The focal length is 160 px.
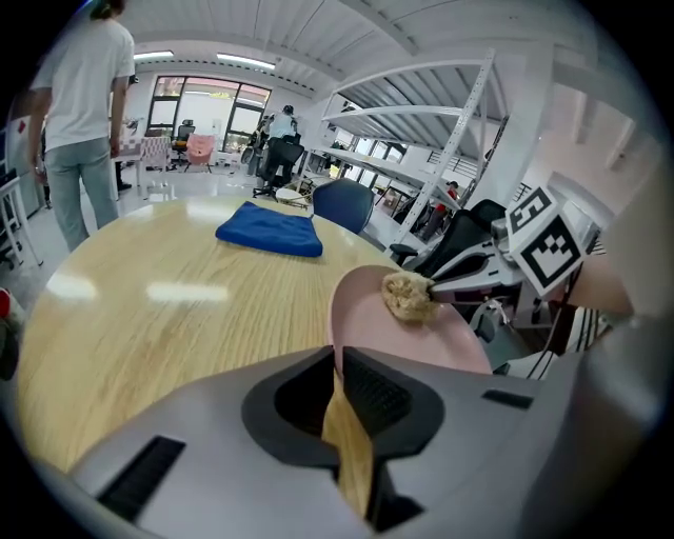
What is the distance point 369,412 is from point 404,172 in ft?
3.519

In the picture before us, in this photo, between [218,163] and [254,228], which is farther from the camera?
[218,163]

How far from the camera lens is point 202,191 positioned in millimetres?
2126

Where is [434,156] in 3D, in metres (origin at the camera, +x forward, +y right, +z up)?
(3.987, 3.150, 3.623)

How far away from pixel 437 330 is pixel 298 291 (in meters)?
0.191

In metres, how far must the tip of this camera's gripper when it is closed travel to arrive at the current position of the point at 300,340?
0.050

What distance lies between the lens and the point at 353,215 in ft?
3.198

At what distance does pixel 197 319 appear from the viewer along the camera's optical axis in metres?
0.109

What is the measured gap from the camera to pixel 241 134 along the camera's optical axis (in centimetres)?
361.0

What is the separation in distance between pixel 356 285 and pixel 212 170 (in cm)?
525.4

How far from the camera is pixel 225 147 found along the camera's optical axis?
12.316 ft

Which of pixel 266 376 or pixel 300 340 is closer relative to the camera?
pixel 266 376

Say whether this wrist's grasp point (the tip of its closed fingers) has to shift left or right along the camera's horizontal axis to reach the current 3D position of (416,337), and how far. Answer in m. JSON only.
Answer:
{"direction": "right", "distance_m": 0.090}

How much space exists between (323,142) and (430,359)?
20.848ft

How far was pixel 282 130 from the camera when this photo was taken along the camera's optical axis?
70.68 inches

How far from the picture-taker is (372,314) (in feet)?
0.585

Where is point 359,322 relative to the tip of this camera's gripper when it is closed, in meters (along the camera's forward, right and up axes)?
(0.052, 0.017, -0.003)

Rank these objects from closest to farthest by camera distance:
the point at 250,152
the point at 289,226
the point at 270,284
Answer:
the point at 270,284
the point at 289,226
the point at 250,152

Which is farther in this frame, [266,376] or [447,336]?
[447,336]

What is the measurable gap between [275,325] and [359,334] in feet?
0.272

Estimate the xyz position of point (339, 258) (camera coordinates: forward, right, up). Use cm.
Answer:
(28.1, 0.6, 1.9)

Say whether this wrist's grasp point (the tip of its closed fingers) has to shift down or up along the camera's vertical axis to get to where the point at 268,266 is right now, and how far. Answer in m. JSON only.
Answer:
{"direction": "up", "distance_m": 0.056}

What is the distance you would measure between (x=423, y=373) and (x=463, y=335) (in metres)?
0.173

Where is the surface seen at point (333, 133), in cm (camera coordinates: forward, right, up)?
(448.5, -9.1, 467.7)

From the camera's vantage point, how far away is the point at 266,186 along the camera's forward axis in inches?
99.82

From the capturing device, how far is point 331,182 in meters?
1.048

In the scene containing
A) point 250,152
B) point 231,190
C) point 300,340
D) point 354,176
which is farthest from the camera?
point 354,176
